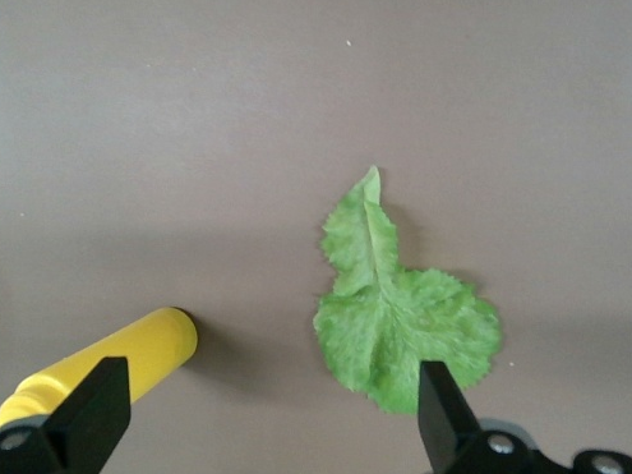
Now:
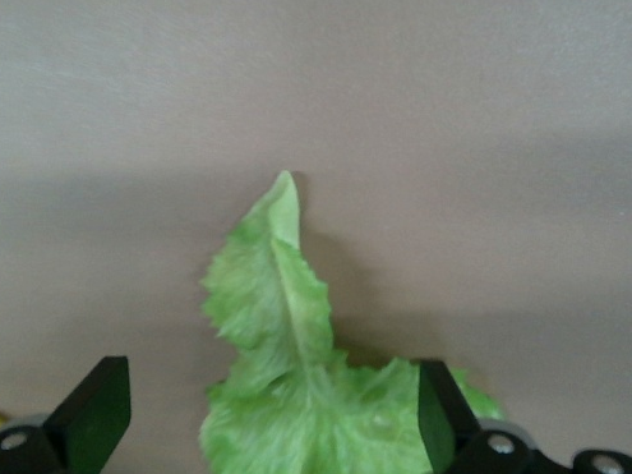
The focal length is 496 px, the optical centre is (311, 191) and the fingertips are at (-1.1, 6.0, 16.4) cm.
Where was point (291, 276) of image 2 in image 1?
[375, 223]
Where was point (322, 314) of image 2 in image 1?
[392, 244]
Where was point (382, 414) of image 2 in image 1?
[424, 317]
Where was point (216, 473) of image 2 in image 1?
[323, 342]
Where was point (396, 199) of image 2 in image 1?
[438, 185]
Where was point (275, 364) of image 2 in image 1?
[361, 279]
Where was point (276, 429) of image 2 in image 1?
[360, 318]
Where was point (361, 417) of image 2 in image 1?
[411, 315]
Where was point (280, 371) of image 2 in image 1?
[364, 283]
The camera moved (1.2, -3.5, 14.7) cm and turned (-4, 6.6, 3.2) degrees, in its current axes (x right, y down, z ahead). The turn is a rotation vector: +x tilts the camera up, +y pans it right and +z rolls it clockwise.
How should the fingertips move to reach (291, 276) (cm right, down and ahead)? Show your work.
In image 1: (375, 223)
Lens distortion: small
Without the rotation = (375, 223) rotated by (4, -6.6, -3.2) degrees = (318, 186)
Disparity in y = 186 - 276 = -90 px
Pixels from centre = 186 - 191 = -5 px
Depth = (focal length · move down - pixels from centre · move ahead) / disparity = (496 · (-3.5) - (-5) · 14.7) / (-90) = (-1736 - (-73.5)) / (-90) = -1662.5 / (-90) = 18.5 cm
Right of the camera = (x - centre x) · depth / focal length = (291 - 311) · 18.5 / 496 = -0.7 cm
Down from the camera = (y - centre y) · depth / focal length = (276 - 191) · 18.5 / 496 = 3.2 cm
Offset = (right, down, depth) - fingertips = (-0.7, 3.2, 18.5) - (-1.1, 6.0, 16.4) = (0.4, -2.8, 2.1) cm
Would the fingertips close on that exact spot? no
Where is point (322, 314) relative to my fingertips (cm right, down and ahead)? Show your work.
In image 1: (392, 244)
Lens distortion: small
Without the rotation = (392, 244) rotated by (4, -6.6, -3.2) degrees = (336, 206)
Disparity in y = 206 - 314 = -108 px
Pixels from centre = 206 - 191 = 15 px
Depth = (focal length · move down - pixels from centre · move ahead) / disparity = (496 · (-3.5) - 15 · 14.7) / (-108) = (-1736 - 220.5) / (-108) = -1956.5 / (-108) = 18.1 cm
Right of the camera = (x - centre x) · depth / focal length = (322 - 311) · 18.1 / 496 = 0.4 cm
Down from the camera = (y - centre y) · depth / focal length = (314 - 191) · 18.1 / 496 = 4.5 cm
Offset = (right, down, depth) - fingertips = (0.4, 4.5, 18.1) - (-1.1, 6.0, 16.4) = (1.5, -1.5, 1.7) cm
Would the fingertips close on that exact spot? no
